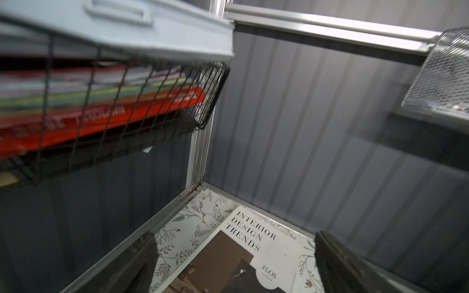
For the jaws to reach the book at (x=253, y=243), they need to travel 4.0 cm right, 23.1 cm down and 15.5 cm forward.
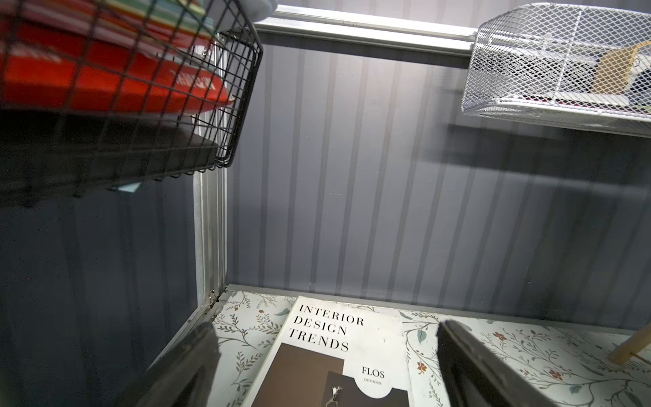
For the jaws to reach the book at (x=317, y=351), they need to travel 0.9 cm left, 19.6 cm down and 11.4 cm forward.
